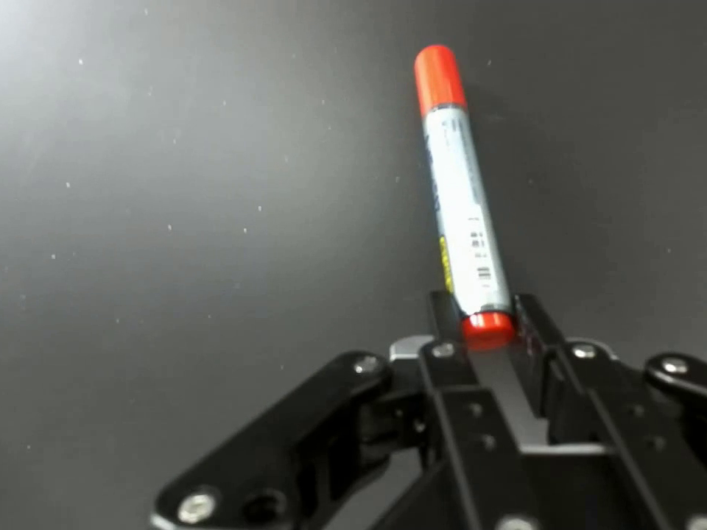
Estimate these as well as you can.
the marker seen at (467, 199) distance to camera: 17.5 centimeters
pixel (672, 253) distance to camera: 21.6 centimeters
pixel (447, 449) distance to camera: 8.8 centimeters
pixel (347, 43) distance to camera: 23.8 centimeters
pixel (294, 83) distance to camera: 23.8 centimeters
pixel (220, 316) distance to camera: 22.8 centimeters
